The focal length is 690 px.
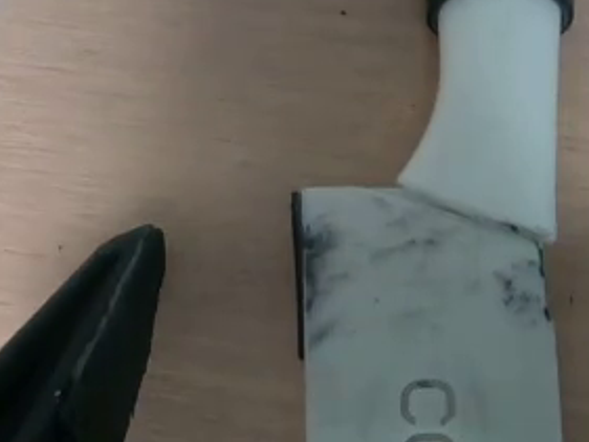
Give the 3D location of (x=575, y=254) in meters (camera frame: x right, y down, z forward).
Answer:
(0.059, 0.007, 0.139)

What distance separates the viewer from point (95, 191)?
0.16 meters

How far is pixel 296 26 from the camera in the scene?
0.16m

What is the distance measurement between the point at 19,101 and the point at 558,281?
0.406ft

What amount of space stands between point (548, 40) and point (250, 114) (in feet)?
0.21

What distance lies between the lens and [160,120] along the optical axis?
0.521 feet

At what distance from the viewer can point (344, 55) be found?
6.17 inches

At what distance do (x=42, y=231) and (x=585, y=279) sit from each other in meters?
0.12

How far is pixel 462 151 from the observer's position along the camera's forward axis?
0.13 metres

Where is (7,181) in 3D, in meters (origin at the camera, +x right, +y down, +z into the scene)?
(-0.062, -0.008, 0.161)

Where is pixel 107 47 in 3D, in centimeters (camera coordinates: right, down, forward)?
(-4.1, -3.9, 16.4)

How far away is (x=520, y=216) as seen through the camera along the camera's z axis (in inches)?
5.05

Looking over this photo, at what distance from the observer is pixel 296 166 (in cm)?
15.2

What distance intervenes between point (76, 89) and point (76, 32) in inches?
0.53

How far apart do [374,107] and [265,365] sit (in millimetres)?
60

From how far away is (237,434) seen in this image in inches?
5.57

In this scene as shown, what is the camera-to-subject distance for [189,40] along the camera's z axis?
16.2 cm

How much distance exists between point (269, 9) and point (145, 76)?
1.24 inches
